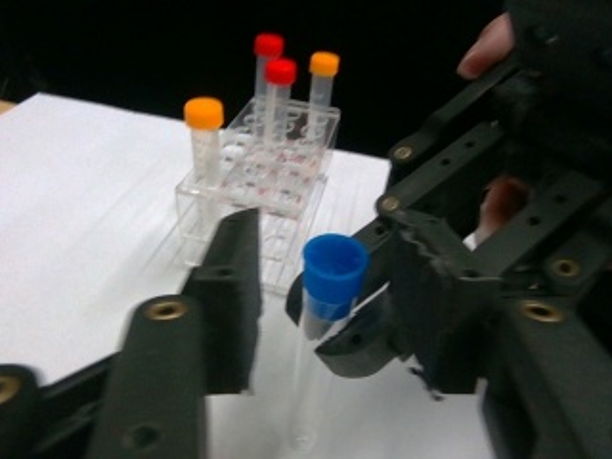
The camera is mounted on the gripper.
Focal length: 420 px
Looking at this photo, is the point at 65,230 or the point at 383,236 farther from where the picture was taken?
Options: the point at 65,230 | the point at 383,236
the point at 65,230
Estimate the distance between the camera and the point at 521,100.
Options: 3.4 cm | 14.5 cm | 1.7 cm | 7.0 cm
14.5 cm
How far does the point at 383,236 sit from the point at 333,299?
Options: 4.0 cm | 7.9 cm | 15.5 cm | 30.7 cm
4.0 cm
